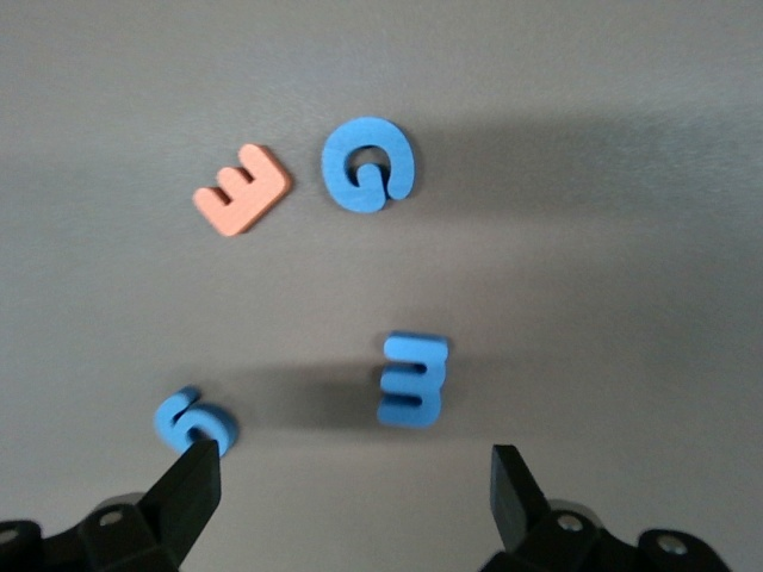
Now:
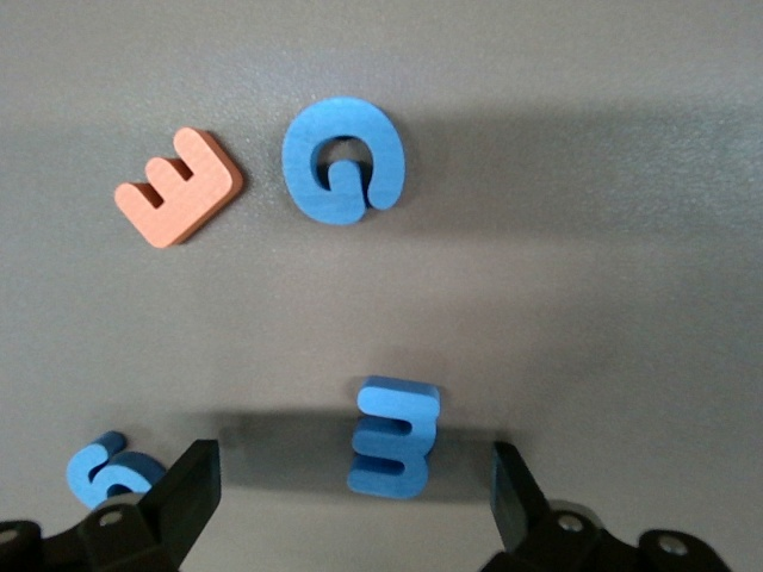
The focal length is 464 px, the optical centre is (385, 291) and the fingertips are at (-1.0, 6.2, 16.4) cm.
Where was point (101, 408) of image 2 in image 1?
[180, 368]
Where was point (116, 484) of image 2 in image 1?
[194, 425]
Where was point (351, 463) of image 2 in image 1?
[379, 401]
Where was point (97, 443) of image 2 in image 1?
[178, 394]
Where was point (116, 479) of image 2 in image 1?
[194, 421]
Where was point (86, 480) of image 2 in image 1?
[170, 424]
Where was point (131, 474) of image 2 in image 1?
[206, 417]
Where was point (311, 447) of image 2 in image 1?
[347, 390]
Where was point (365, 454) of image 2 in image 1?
[390, 393]
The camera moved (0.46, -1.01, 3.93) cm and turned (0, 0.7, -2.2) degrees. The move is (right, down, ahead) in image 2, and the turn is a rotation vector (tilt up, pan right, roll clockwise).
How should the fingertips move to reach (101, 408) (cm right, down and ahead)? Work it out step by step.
Same point in image 1: (180, 368)
Lens distortion: small
Without the rotation = (180, 368) rotated by (0, -0.7, 2.2) degrees = (170, 360)
Shift in x = 170 − 101 = 69 px
Pixels from centre = 170 − 385 = -215 px
Depth = (focal length × move right − pixels from centre × move ahead) / shift = (464 × 0.46 − (-215) × 3.93) / 69 = (213.44 − (-844.95)) / 69 = 1058.39 / 69 = 15.3 cm
Right of the camera = (x − centre x) × depth / focal length = (101 − 385) × 15.3 / 464 = -9.4 cm
Down from the camera = (y − centre y) × depth / focal length = (408 − 291) × 15.3 / 464 = 3.9 cm
Offset = (right, down, depth) − fingertips = (-9.4, 3.9, 15.3) − (-1.0, 6.2, 16.4) = (-8.4, -2.3, -1.1) cm
Between the fingers? no
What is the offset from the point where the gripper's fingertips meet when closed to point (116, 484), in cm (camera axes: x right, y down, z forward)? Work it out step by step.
Same point in image 1: (194, 425)
Lens distortion: small
Without the rotation = (194, 425) rotated by (0, -0.7, 2.2) degrees = (182, 418)
Shift in x = 182 − 116 = 66 px
Pixels from centre = 182 − 385 = -203 px
Depth = (focal length × move right − pixels from centre × move ahead) / shift = (464 × 0.46 − (-203) × 3.93) / 66 = (213.44 − (-797.79)) / 66 = 1011.23 / 66 = 15.3 cm
Right of the camera ≈ -9.0 cm
Down from the camera ≈ 6.5 cm
Offset = (right, down, depth) − fingertips = (-9.0, 6.5, 15.3) − (-1.0, 6.2, 16.4) = (-8.0, 0.3, -1.1) cm
Between the fingers? no
